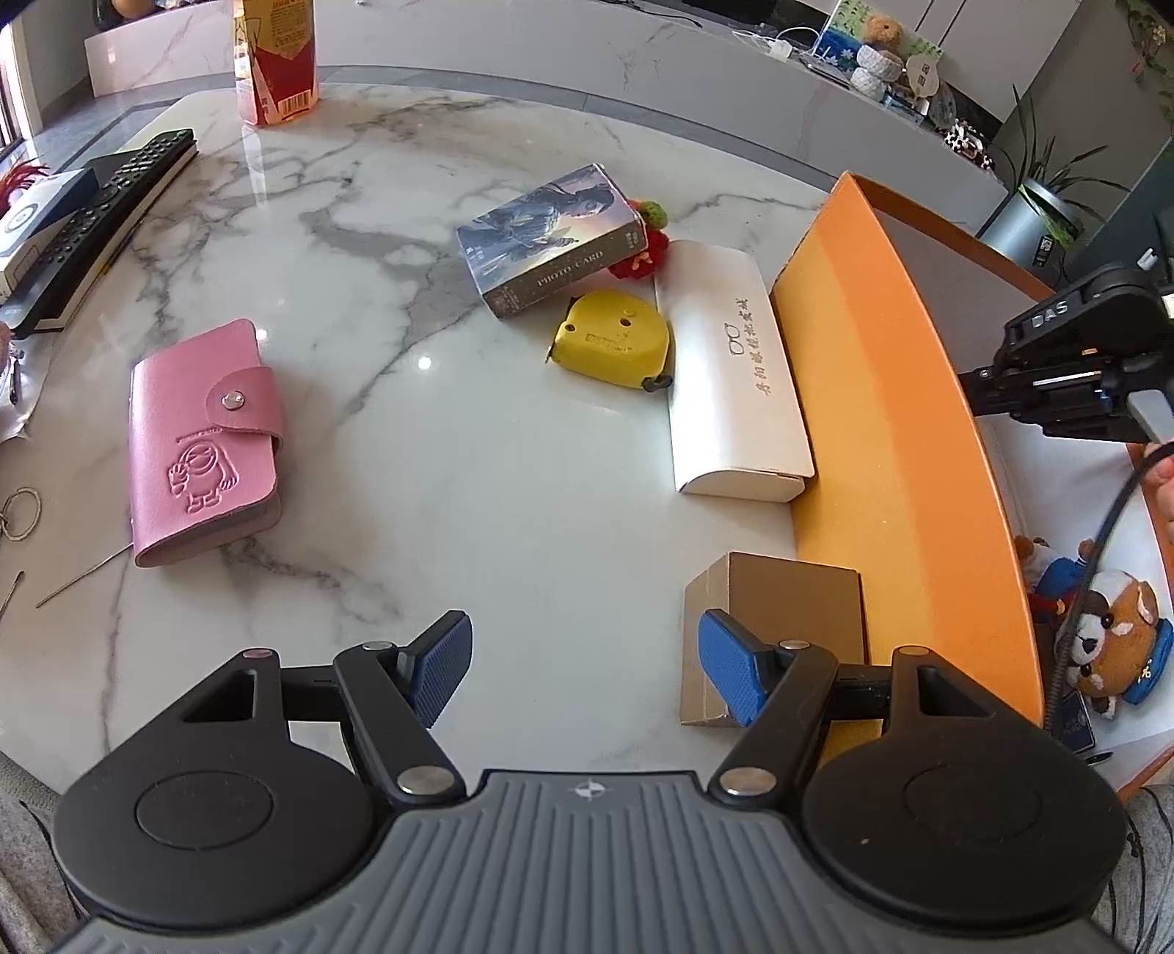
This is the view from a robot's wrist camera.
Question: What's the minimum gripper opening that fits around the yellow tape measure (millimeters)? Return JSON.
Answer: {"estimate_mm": 54}

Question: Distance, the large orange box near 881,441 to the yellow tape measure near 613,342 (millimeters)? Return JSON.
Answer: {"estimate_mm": 129}

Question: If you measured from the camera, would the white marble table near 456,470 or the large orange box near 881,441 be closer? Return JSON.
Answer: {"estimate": "large orange box"}

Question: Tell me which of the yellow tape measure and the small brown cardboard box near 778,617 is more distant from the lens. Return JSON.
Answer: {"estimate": "yellow tape measure"}

